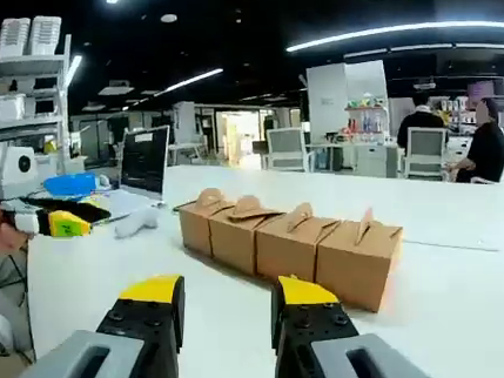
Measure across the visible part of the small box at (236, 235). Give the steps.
Actual size ≈ 12.6 cm
Edge pixels: (225, 262), (254, 196)
Apparent size = √((254 - 225)² + (262 - 196)²) = 72 px
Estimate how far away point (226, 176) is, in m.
1.302
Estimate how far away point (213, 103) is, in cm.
539.4
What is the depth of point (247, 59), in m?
4.647
